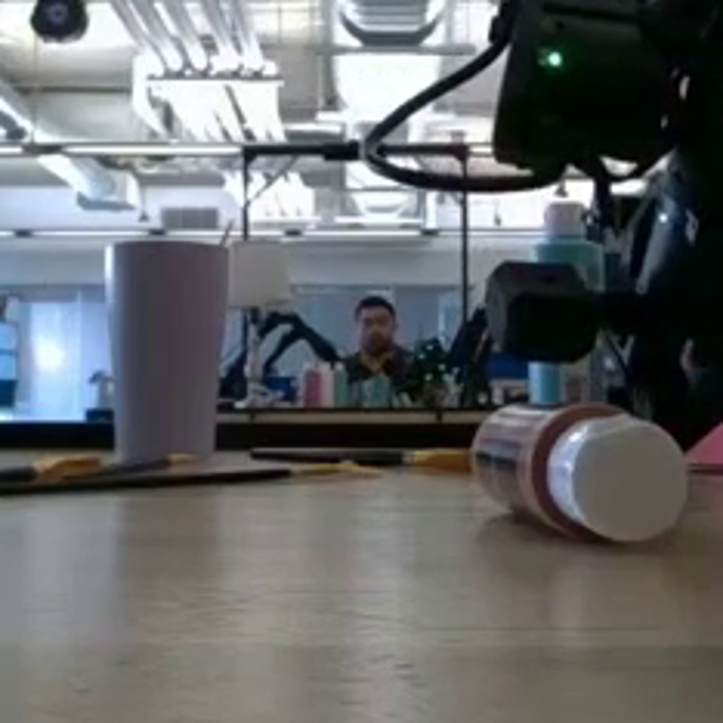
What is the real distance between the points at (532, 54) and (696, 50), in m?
0.067
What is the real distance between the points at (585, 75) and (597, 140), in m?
0.027
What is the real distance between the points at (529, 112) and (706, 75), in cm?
7.0
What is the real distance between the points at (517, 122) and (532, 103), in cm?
1.1
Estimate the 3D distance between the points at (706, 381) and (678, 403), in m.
0.025
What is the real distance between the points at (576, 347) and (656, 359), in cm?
4.3
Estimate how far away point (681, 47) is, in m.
0.408
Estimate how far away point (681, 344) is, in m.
0.435
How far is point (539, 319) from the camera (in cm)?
42.2
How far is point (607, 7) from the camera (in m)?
0.418
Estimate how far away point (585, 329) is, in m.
0.424
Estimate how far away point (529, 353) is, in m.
0.423
